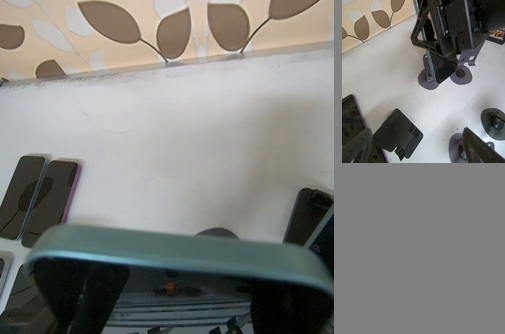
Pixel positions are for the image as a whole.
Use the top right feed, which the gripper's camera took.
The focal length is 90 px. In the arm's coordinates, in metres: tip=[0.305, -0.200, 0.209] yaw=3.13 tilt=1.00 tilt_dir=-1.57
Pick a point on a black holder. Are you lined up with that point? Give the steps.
Black holder: pixel (399, 131)
Where the gripper would land if lowered straight down: (418, 135)
Error right in the picture ≈ -0.042 m
Error up in the picture ≈ 0.008 m
Picture right, in the arm's axes = (cos(yaw), sin(yaw)) = (cos(3.13), sin(3.13)) = (-1.000, 0.012)
Picture up, in the arm's axes = (-sin(yaw), cos(yaw)) = (-0.012, -1.000)
Move = error right × picture right + error up × picture up = -0.042 × (-1.000, 0.012) + 0.008 × (-0.012, -1.000) = (0.042, -0.009) m
Goal = tip + move = (0.305, -0.200) + (0.042, -0.009) = (0.347, -0.209) m
Length of the move = √(0.042² + (-0.009)²) = 0.043 m
Lined up (within 0.02 m)? 0.043 ≥ 0.02, so no
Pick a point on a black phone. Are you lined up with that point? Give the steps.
Black phone: pixel (442, 67)
Where the gripper would land if lowered straight down: (418, 135)
Error right in the picture ≈ 0.051 m
Error up in the picture ≈ 0.111 m
Picture right, in the arm's axes = (cos(yaw), sin(yaw)) = (cos(3.13), sin(3.13)) = (-1.000, 0.012)
Picture up, in the arm's axes = (-sin(yaw), cos(yaw)) = (-0.012, -1.000)
Move = error right × picture right + error up × picture up = 0.051 × (-1.000, 0.012) + 0.111 × (-0.012, -1.000) = (-0.052, -0.110) m
Goal = tip + move = (0.305, -0.200) + (-0.052, -0.110) = (0.253, -0.310) m
Length of the move = √((-0.052)² + (-0.110)²) = 0.122 m
Lined up (within 0.02 m)? 0.122 ≥ 0.02, so no
